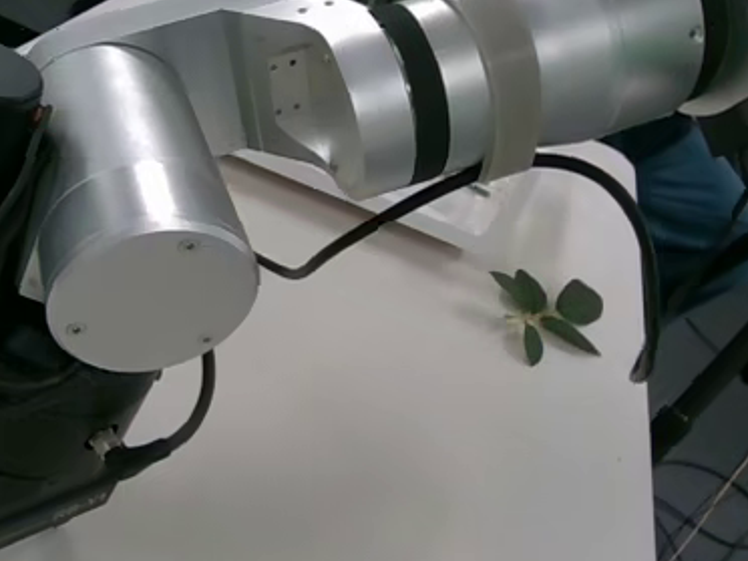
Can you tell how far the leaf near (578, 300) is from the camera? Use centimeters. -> Roughly 74.8 cm.
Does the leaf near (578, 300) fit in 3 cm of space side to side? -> No.
